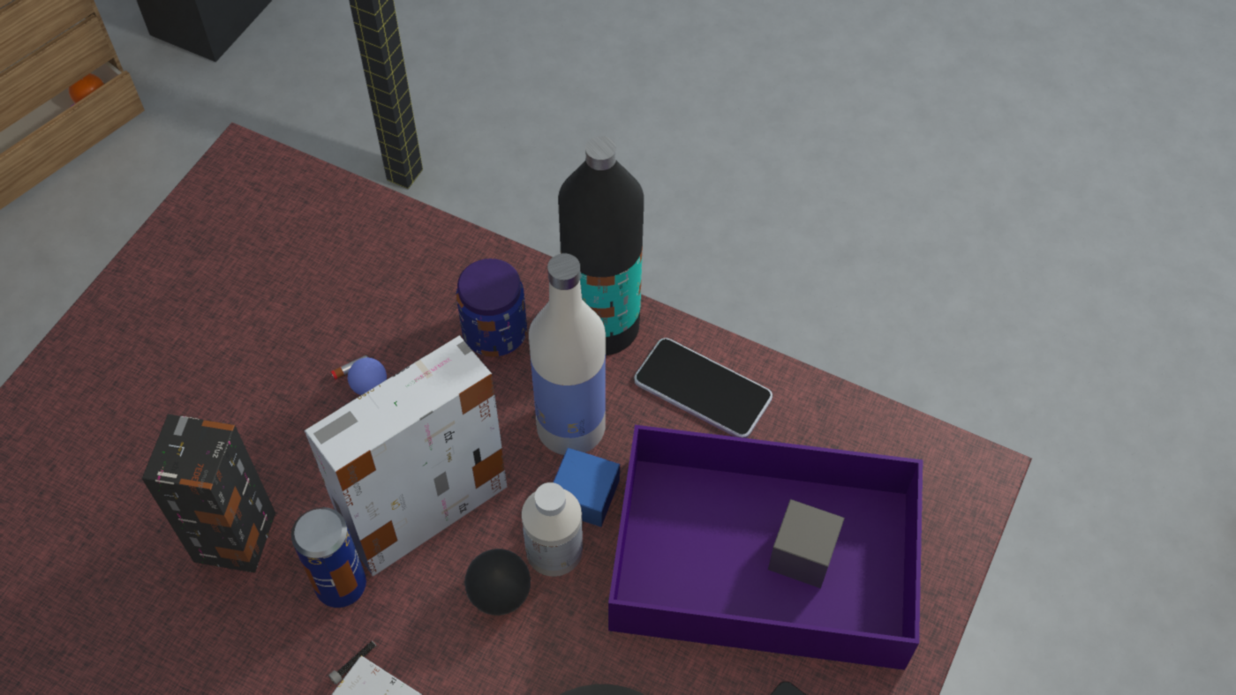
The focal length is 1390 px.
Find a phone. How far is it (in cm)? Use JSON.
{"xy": [703, 388], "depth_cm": 155.3}
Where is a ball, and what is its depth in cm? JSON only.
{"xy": [497, 581], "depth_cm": 136.7}
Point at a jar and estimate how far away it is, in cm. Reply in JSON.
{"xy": [492, 307], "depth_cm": 150.1}
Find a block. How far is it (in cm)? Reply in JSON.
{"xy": [805, 543], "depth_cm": 139.5}
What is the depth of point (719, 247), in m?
2.845
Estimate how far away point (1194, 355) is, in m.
2.711
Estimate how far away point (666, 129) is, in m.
3.015
